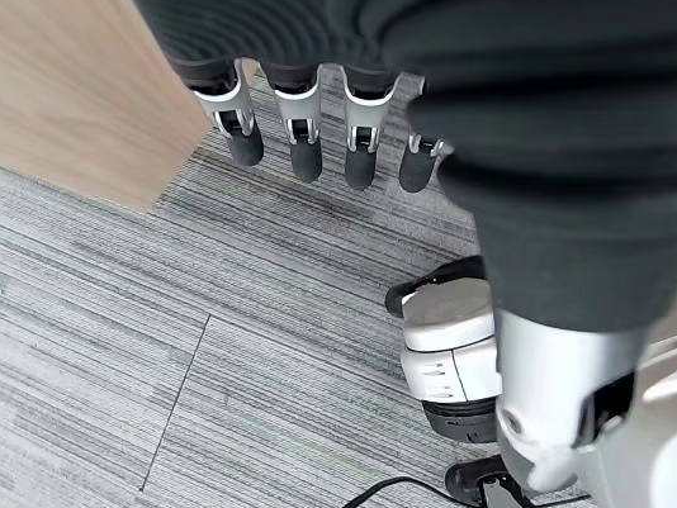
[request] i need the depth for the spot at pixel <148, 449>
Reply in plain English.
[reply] Roughly 58.4 cm from the viewpoint.
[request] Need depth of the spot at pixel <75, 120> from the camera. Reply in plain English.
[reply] It's about 39.1 cm away.
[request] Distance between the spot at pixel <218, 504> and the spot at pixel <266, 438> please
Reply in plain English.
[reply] About 12.2 cm.
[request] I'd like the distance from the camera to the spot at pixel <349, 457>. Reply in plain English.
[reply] 55.8 cm, roughly.
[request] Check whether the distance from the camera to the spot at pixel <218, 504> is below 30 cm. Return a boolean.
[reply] false
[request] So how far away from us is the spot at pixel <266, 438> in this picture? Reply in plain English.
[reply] I'd estimate 57.0 cm.
